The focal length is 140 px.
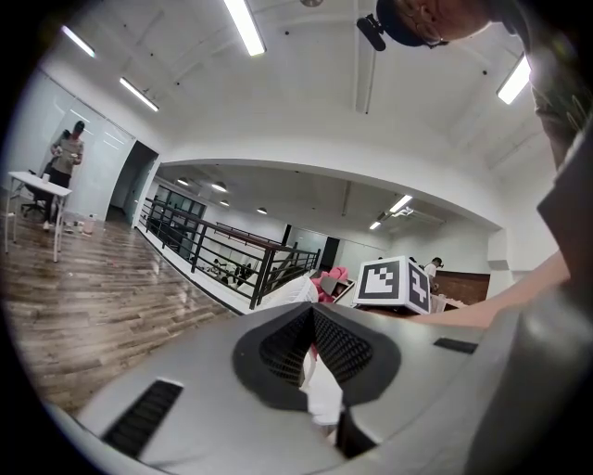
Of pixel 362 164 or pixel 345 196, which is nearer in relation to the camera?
pixel 362 164

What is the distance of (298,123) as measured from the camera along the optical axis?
76.44 inches

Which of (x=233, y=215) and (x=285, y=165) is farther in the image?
(x=233, y=215)

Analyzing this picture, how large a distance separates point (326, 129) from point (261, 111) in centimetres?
143.6

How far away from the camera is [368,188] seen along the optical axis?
4050 millimetres

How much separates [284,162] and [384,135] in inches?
59.76

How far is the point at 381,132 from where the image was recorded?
5.468 ft

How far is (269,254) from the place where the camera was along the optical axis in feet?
5.542

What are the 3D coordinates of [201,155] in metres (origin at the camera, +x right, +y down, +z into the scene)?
(-2.275, -1.619, 2.309)

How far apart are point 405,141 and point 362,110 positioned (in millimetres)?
843

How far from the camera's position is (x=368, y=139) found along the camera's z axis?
168.7 cm

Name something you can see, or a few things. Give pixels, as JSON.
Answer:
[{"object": "person", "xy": [67, 153]}, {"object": "black railing", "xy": [218, 260]}]

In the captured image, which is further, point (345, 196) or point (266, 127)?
point (345, 196)

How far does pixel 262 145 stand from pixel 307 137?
0.735m

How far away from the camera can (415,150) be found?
5.019ft

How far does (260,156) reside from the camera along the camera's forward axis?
1.946 m

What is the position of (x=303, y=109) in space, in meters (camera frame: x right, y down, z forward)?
(-0.095, -2.099, 1.953)

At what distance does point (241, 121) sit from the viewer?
87.21 inches
